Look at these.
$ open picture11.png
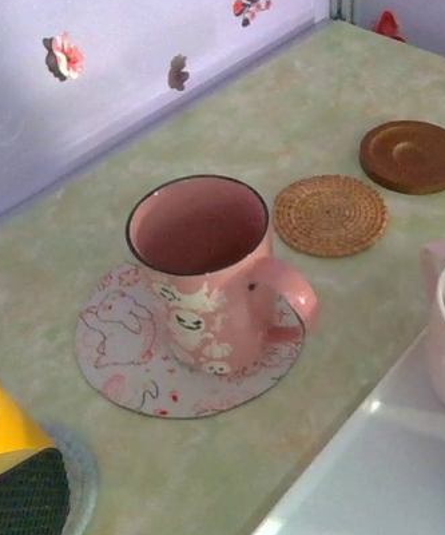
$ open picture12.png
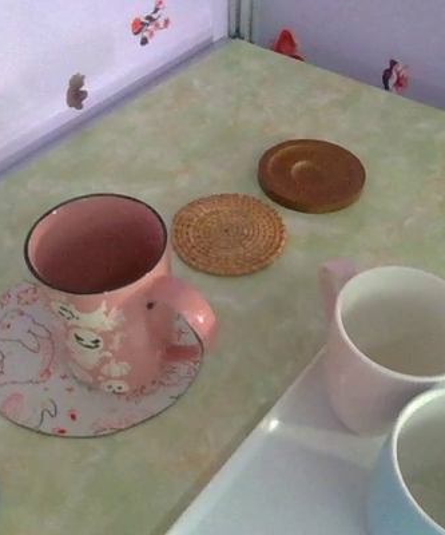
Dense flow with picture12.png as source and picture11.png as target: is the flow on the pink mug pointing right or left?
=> right
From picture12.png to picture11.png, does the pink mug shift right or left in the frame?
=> right
